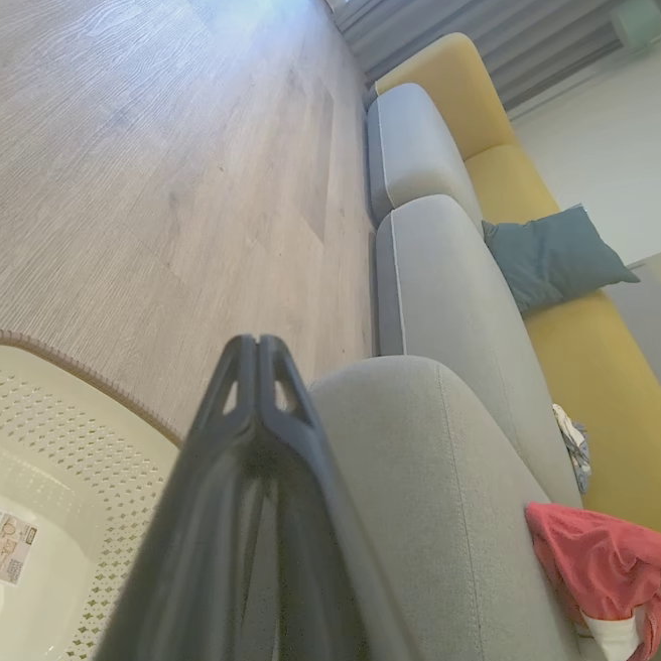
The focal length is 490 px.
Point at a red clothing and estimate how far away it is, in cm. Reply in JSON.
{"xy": [611, 563], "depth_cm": 55.7}
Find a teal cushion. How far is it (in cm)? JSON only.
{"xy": [557, 261], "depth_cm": 182.9}
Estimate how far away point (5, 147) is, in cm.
66.5
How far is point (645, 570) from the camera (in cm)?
54.9
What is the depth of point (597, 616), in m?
0.556
